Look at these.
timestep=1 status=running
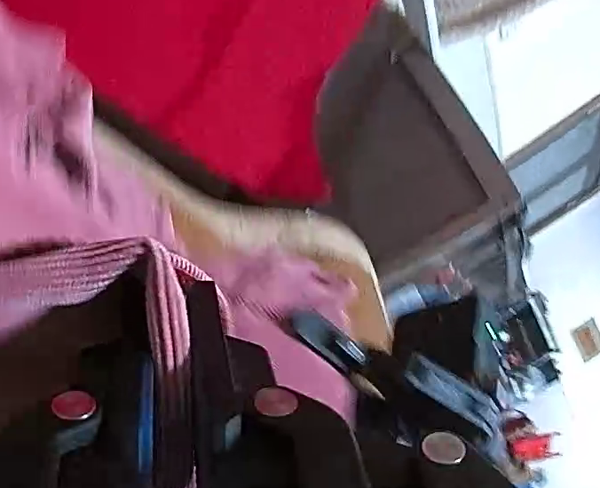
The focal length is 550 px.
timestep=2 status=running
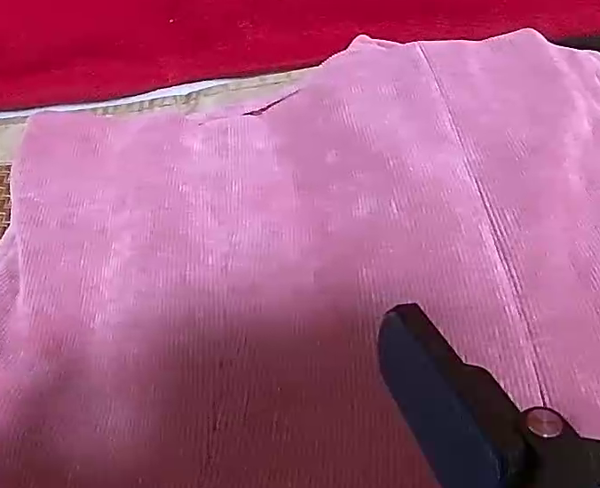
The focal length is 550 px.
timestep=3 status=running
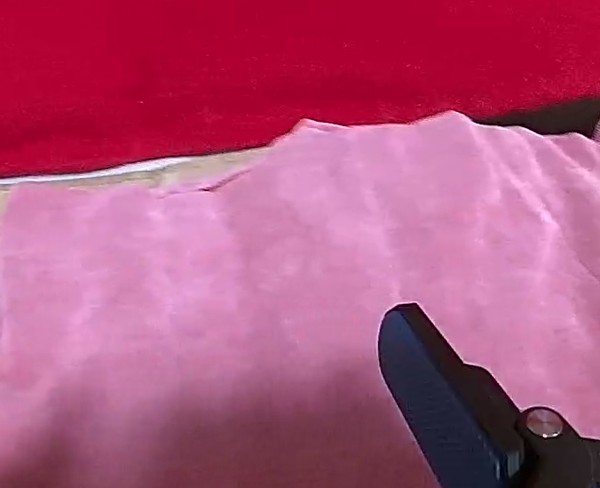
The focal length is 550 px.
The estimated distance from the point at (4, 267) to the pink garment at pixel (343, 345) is 17.2 centimeters.
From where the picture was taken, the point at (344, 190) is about 26.1 centimeters away.
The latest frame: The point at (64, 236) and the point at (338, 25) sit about 25.9 centimeters from each other.
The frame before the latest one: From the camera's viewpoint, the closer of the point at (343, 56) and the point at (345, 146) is the point at (345, 146).
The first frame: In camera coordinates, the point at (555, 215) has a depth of 481.2 centimeters.
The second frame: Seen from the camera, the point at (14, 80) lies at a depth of 35.3 centimeters.
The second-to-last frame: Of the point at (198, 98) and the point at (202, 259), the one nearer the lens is the point at (202, 259).
